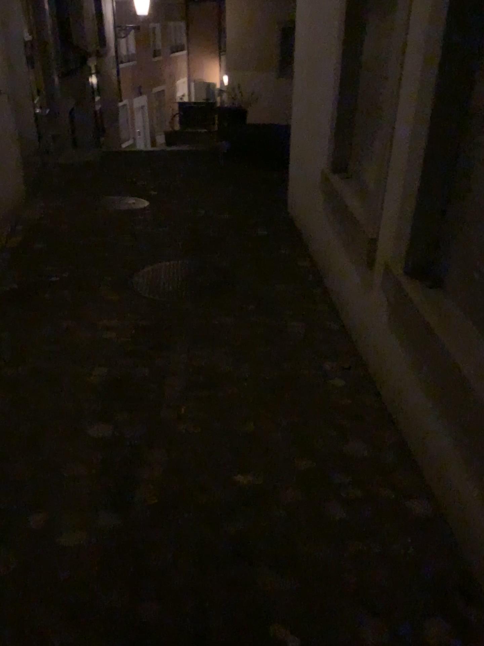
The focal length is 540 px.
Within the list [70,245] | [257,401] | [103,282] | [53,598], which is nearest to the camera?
[53,598]

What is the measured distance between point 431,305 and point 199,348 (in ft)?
4.25

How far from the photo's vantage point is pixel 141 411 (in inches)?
88.7

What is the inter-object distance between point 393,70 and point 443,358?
1.25m

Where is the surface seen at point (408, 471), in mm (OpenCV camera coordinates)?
(591, 550, 1896)

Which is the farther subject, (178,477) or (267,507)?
(178,477)

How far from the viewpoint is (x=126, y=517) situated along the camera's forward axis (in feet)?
5.64

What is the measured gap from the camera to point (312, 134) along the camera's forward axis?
12.4ft

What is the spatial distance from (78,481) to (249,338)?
1.25 m

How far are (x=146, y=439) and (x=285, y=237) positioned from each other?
278cm

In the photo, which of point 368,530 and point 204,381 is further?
point 204,381

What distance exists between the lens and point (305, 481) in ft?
6.10

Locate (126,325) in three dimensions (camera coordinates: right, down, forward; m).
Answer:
(-0.64, 0.05, 2.97)

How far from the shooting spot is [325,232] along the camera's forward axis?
3402mm

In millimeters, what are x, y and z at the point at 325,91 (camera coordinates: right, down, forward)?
(519, -1386, 3311)

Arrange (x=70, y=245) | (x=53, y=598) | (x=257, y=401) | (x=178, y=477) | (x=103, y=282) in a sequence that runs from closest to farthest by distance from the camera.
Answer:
(x=53, y=598), (x=178, y=477), (x=257, y=401), (x=103, y=282), (x=70, y=245)

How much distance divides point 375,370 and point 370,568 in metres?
1.03

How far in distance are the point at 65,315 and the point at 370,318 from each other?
5.62 feet

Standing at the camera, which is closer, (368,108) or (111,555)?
(111,555)

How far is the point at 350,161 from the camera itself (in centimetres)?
307

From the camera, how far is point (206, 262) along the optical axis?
394 cm

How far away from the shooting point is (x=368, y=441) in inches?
81.3

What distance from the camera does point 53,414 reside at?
222 centimetres
